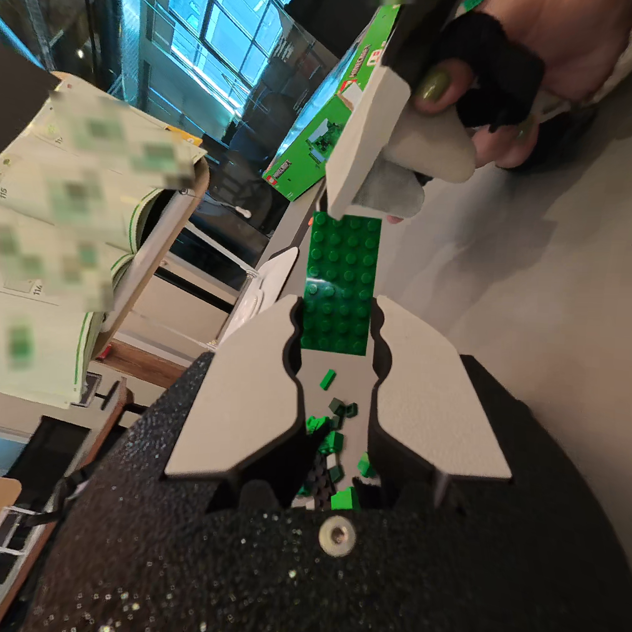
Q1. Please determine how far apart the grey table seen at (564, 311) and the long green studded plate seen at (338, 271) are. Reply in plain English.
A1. About 100 mm apart.

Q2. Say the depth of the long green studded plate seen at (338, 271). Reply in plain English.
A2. 142 mm or so.

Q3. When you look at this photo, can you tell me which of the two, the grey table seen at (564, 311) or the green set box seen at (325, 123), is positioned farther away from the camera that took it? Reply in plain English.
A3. The green set box lies farther out.

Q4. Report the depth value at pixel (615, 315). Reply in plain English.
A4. Roughly 112 mm from the viewpoint.

